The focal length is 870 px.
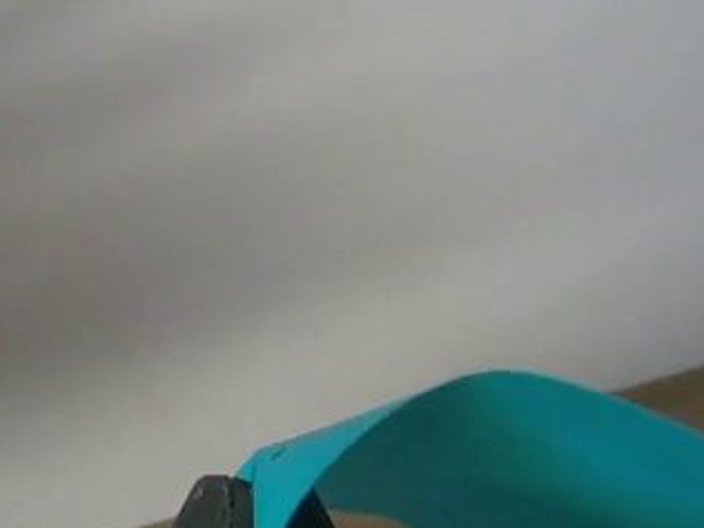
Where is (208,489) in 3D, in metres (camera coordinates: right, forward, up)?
(-0.015, 0.088, -0.023)

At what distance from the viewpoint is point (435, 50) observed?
49.5 cm

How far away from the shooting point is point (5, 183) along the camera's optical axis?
524 mm

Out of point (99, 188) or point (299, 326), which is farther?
point (299, 326)

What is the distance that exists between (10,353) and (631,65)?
1.445ft

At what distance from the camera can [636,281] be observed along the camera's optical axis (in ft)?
1.893

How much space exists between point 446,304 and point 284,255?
0.111 metres

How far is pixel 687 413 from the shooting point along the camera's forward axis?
58.2 centimetres

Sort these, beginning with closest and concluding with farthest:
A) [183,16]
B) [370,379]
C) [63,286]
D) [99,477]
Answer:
1. [183,16]
2. [63,286]
3. [370,379]
4. [99,477]

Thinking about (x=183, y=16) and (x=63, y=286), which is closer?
(x=183, y=16)

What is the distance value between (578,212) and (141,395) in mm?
318

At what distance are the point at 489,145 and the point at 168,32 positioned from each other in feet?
0.654

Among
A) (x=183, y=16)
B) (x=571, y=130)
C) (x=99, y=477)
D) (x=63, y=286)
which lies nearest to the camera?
(x=183, y=16)

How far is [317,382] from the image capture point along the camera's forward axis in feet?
1.996

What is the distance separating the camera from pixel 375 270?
56.5 cm

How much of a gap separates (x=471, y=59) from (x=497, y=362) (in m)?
0.212

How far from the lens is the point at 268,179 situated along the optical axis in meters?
0.530

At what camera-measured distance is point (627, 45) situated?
49.9cm

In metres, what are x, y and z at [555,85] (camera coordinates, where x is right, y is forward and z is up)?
(0.115, 0.509, 0.102)

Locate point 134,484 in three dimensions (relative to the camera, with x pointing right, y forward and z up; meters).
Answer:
(-0.165, 0.653, -0.167)

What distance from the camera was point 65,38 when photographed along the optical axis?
480 millimetres

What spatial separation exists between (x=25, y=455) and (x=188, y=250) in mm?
224

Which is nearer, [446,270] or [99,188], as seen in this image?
[99,188]
